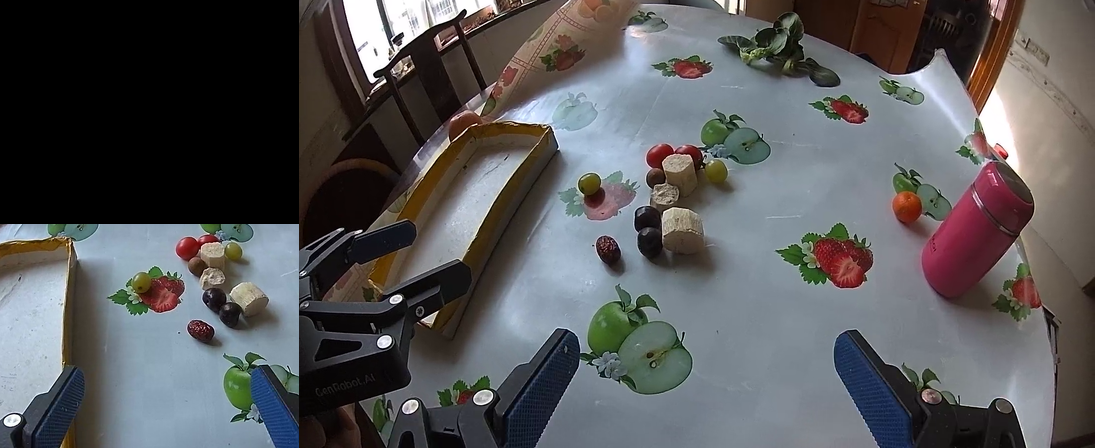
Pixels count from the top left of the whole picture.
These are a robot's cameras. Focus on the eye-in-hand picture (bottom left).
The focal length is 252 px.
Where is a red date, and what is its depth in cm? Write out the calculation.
Location: (201, 330)
Edges: (187, 324), (213, 337)
Size in the image = sqrt((213 - 187)^2 + (337 - 324)^2) = 29 px
Physical size ≈ 3.1 cm
Distance = focal length * physical size / size in the image = 252 * 3.1 / 29 = 26.9 cm
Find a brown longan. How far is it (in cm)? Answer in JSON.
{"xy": [198, 266], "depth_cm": 32.3}
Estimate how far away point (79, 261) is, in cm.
34.4
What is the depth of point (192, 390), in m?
0.23
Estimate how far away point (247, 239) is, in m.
0.38
